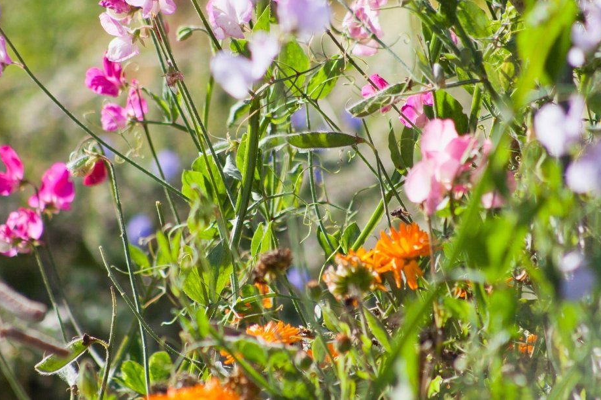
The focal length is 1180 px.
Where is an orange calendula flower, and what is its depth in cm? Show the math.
Pixel: (199, 393)
Endpoints: (143, 399), (240, 396)
Span in pixels = √((240 - 143)² + (399 - 396)²) = 97 px
Actual span ≈ 6.0 cm
Distance = focal length · actual span / span in pixels = 1180 · 6.0 / 97 = 73.0 cm
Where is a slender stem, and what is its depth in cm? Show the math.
Pixel: (130, 270)
Endpoints: (111, 163), (148, 389)
Span in pixels = √((148 - 111)² + (389 - 163)²) = 229 px
Actual span ≈ 17.1 cm
Distance = focal length · actual span / span in pixels = 1180 · 17.1 / 229 = 88.1 cm
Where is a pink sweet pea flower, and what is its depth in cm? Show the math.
Pixel: (245, 66)
Endpoints: (221, 85), (276, 40)
Span in pixels = √((276 - 221)² + (85 - 40)²) = 71 px
Actual span ≈ 4.0 cm
Distance = focal length · actual span / span in pixels = 1180 · 4.0 / 71 = 66.5 cm
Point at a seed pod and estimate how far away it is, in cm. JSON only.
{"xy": [15, 302], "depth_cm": 82.4}
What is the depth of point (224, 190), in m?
0.94
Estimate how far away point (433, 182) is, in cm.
74.5
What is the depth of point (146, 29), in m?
0.92
